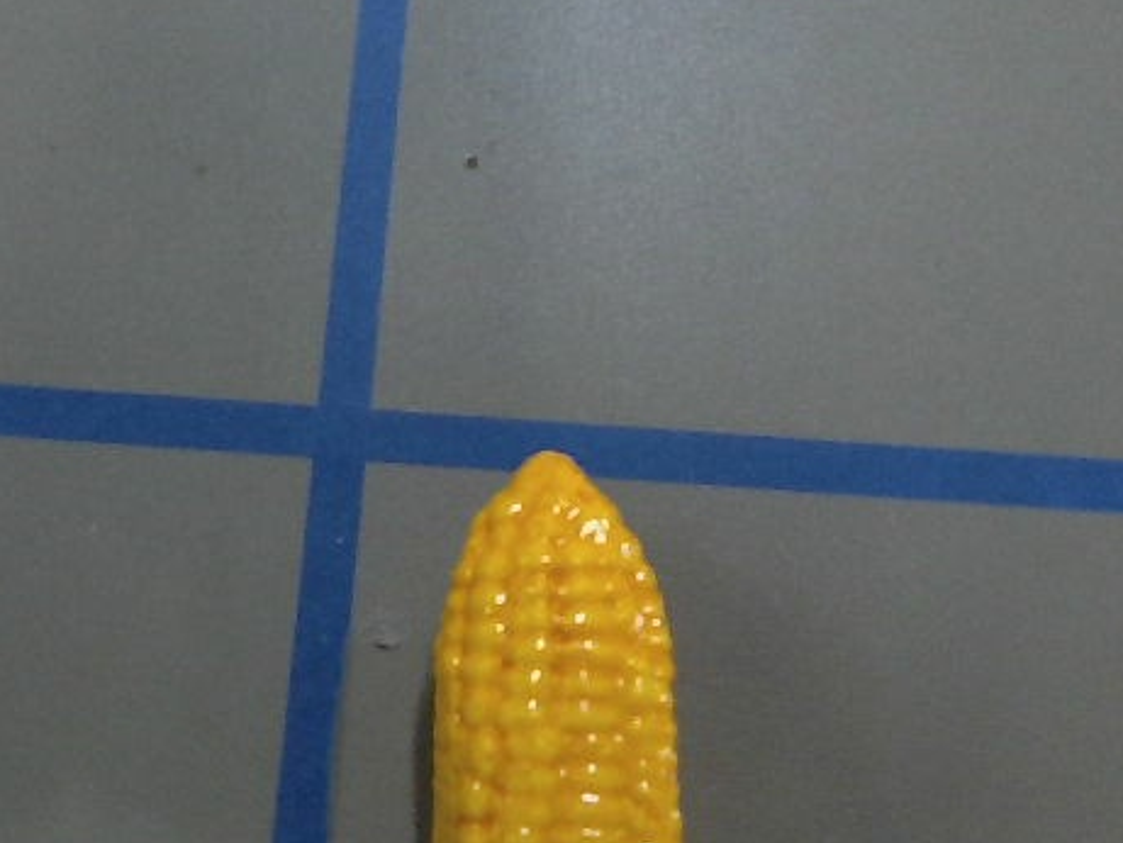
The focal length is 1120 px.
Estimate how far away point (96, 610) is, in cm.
20.4
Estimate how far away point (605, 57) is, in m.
0.230
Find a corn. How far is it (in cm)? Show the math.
Pixel: (554, 724)
Edge pixels: (437, 699), (671, 699)
Span in the image = 671 - 437 = 234 px
Real span ≈ 3.5 cm
Depth = focal length · real span / span in the image = 1120 · 3.5 / 234 = 16.8 cm
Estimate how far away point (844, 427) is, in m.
0.211
